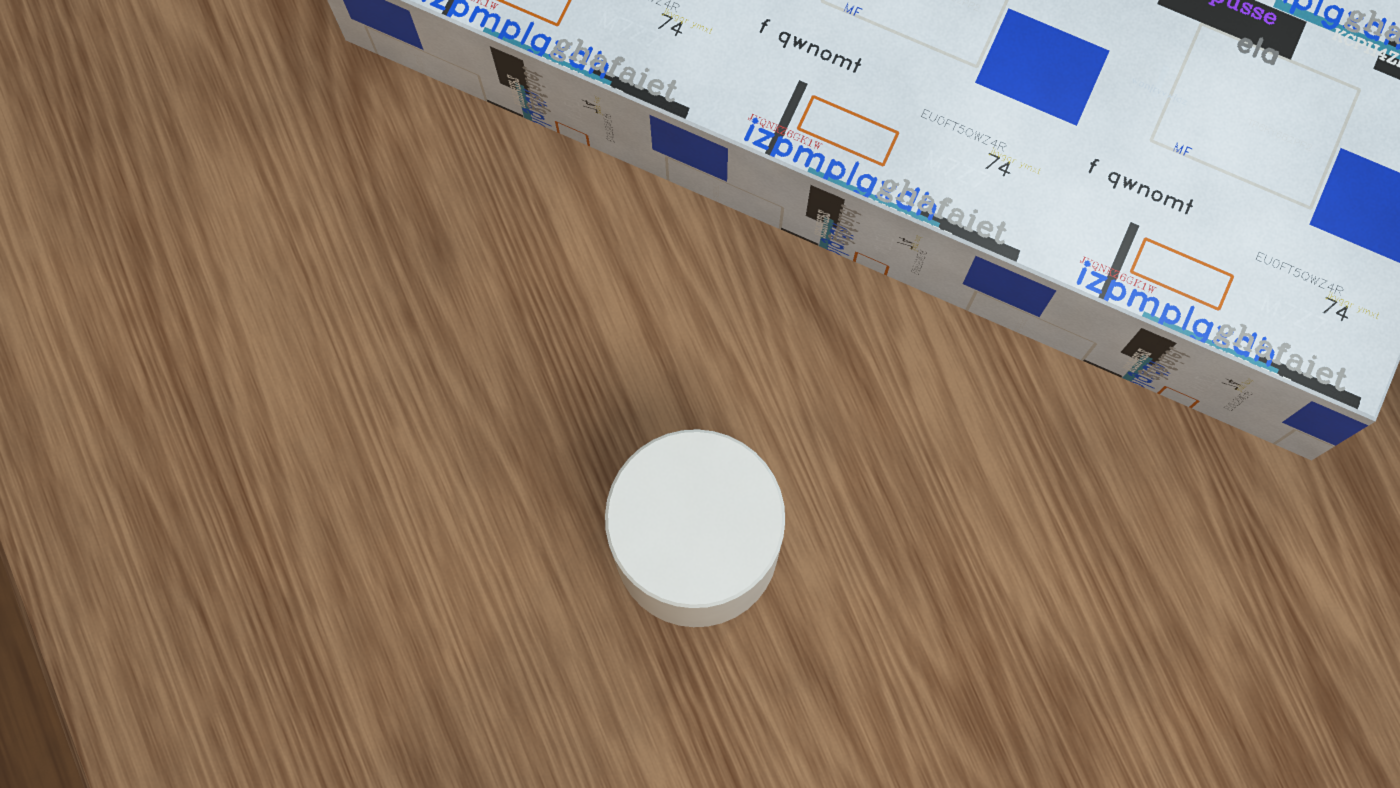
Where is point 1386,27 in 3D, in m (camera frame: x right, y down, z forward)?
(0.176, -0.094, 0.533)

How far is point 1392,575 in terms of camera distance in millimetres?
561

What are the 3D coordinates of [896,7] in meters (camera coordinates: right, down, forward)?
(0.051, -0.100, 0.535)

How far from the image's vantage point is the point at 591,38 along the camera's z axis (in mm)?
533

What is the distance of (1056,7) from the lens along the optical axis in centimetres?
53.4

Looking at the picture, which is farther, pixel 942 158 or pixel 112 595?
pixel 112 595

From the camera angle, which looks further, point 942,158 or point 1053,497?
point 1053,497

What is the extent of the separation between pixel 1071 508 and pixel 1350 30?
145mm

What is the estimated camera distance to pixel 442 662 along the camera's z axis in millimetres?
558

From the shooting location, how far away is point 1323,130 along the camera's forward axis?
52.7cm

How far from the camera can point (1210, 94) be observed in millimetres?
529

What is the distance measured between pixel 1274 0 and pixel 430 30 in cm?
22.0

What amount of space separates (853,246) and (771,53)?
0.063m

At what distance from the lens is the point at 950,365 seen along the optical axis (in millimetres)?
574

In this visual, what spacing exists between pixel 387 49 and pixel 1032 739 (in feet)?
0.854

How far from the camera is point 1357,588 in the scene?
1.840 ft
